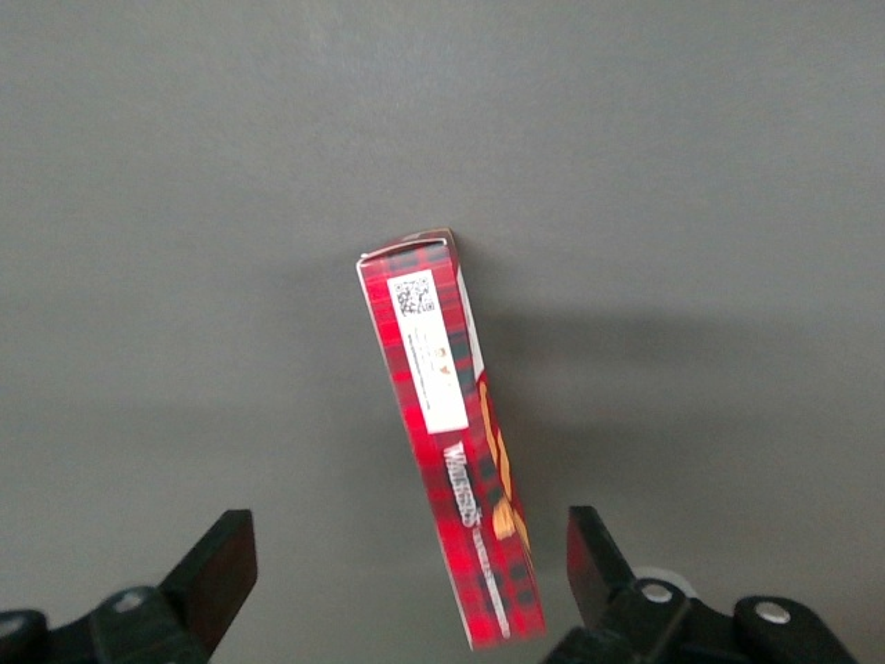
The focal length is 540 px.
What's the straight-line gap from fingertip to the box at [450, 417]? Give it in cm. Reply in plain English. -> About 7.6cm from the box at [450, 417].
